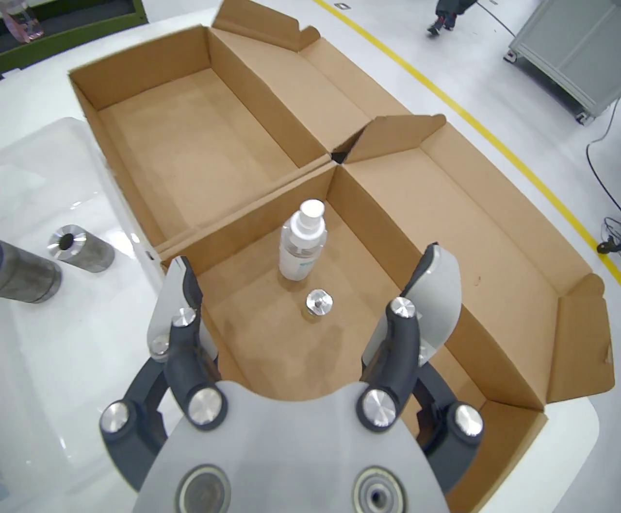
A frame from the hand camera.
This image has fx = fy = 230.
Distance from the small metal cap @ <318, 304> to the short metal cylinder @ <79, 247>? 24.6 cm.
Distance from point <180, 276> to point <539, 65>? 277.6 cm.
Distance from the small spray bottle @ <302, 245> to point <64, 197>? 31.4 cm.
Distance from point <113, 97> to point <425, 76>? 180.2 cm.
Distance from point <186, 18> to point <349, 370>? 70.0 cm.
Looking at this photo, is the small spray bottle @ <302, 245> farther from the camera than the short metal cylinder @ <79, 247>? Nope.
